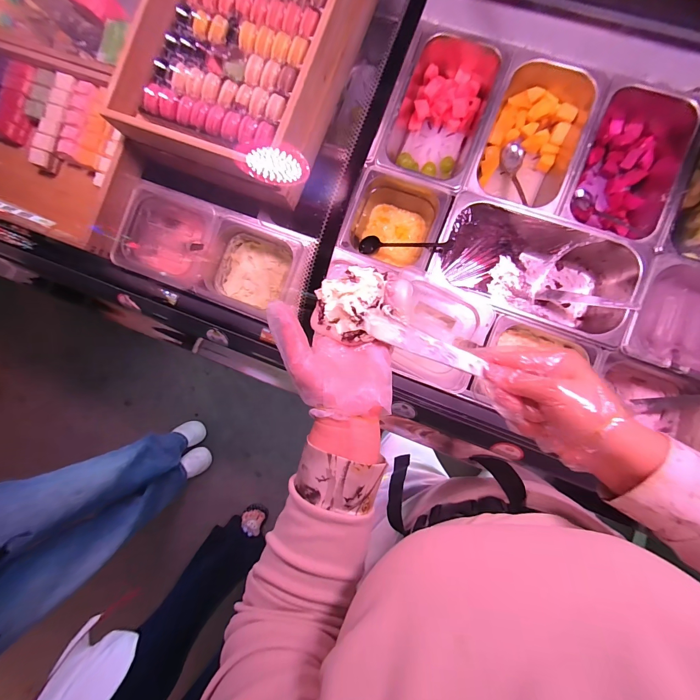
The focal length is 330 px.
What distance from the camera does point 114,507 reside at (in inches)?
41.66

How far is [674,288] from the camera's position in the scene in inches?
21.01

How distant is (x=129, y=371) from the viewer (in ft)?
4.697

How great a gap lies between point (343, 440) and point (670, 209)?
658 millimetres

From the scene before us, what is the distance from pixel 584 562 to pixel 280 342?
11.80 inches

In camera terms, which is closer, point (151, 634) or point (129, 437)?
point (151, 634)

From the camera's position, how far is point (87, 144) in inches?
24.37

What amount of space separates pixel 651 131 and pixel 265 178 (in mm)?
701

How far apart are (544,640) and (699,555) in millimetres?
163

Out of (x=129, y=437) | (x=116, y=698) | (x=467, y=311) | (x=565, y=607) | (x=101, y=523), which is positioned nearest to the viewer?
(x=565, y=607)

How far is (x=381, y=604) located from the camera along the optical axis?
0.752 ft

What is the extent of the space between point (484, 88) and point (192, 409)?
4.857ft

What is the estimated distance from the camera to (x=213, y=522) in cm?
142.4

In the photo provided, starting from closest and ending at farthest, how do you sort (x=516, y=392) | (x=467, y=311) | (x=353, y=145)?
1. (x=516, y=392)
2. (x=353, y=145)
3. (x=467, y=311)

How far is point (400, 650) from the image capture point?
0.649ft

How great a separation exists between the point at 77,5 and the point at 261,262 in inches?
24.61

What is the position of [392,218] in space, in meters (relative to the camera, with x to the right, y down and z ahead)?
(0.085, -0.264, 0.658)

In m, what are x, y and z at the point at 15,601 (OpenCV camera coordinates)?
(-0.699, 0.525, 0.684)

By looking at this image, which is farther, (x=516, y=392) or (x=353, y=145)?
(x=353, y=145)

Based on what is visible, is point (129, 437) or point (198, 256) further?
point (129, 437)

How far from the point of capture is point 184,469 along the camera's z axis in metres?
1.373

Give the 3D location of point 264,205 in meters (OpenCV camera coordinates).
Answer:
(-0.156, -0.265, 0.600)

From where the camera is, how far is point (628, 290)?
0.544 meters
